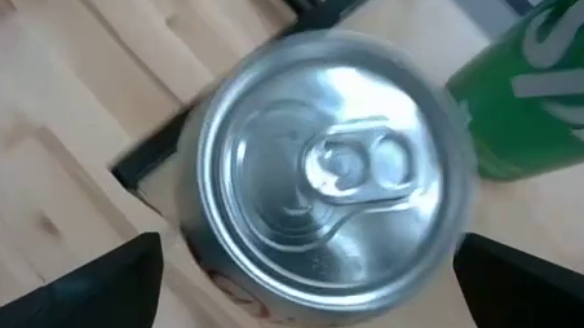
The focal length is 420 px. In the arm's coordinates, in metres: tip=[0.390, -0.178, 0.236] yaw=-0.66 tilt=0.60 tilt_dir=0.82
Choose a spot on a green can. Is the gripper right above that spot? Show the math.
Green can: at (576, 89)
Where the gripper would land: (321, 254)
Offset right in the image ~ 0.084 m
Offset up in the image ~ 0.052 m
Image right, in the arm's axes = (cos(yaw), sin(yaw)) = (cos(-0.66), sin(-0.66)) = (0.790, -0.613)
Image up, in the arm's axes = (-sin(yaw), cos(yaw)) = (0.613, 0.790)
Move = offset right * image right + offset up * image up = 0.084 * (0.790, -0.613) + 0.052 * (0.613, 0.790) = (0.098, -0.010) m
Goal = tip + move = (0.390, -0.178) + (0.098, -0.010) = (0.488, -0.188) m
Length of the move = sqrt(0.098**2 + (-0.010)**2) = 0.099 m
Lined up (within 0.02 m)? 0.099 >= 0.02, so no
